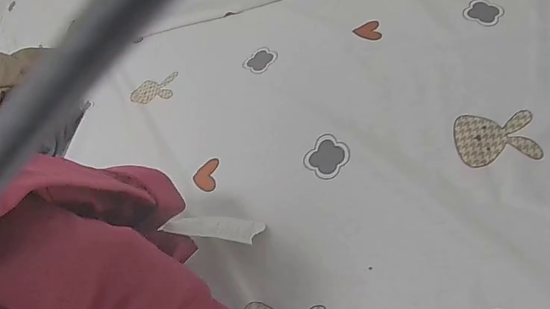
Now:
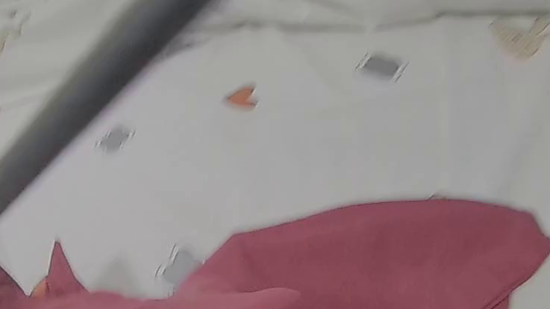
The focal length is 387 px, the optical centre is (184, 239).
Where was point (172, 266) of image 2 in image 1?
[316, 154]
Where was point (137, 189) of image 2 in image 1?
[283, 100]
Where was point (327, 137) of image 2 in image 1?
[438, 66]
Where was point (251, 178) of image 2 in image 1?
[378, 93]
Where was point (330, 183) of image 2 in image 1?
[439, 100]
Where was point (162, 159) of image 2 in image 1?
[303, 77]
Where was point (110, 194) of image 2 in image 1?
[260, 104]
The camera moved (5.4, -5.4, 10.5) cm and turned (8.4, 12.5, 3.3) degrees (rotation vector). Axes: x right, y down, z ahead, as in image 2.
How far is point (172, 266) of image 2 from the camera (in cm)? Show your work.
Match in image 1: (316, 154)
Lens distortion: too large to triangulate
Estimated depth ≈ 30.4 cm
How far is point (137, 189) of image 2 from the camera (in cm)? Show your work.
Match in image 1: (283, 100)
Lens distortion: too large to triangulate
Estimated depth ≈ 36.1 cm
